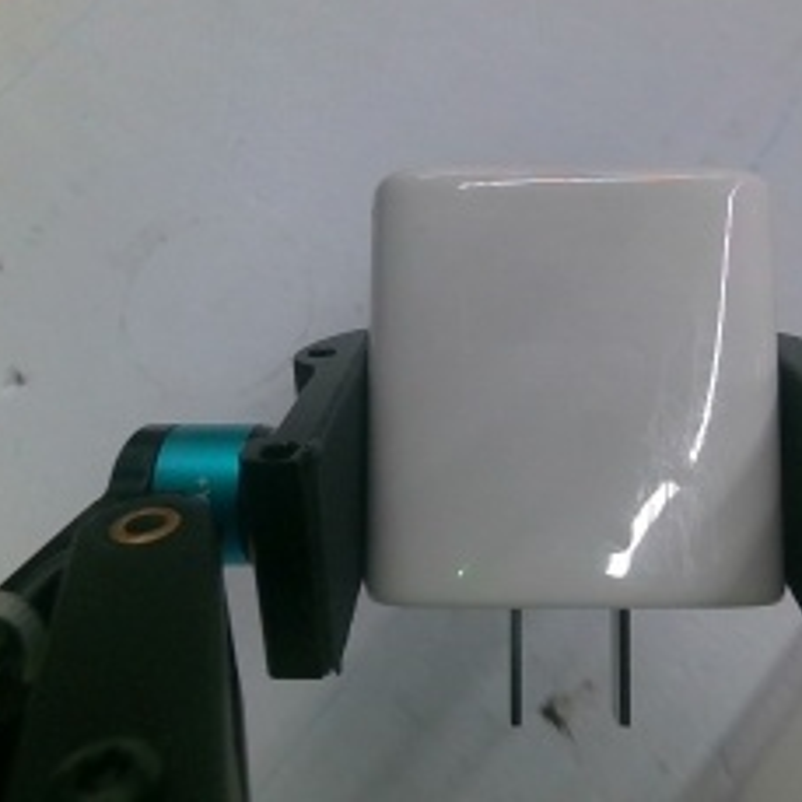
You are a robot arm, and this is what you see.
- Estimate the white charger block @ (572, 337)'s real width, not how big it looks in the image. [cm]
- approx. 5.0 cm
- Find the distance between the white charger block @ (572, 337) and the camera. [cm]
- approx. 9.3 cm
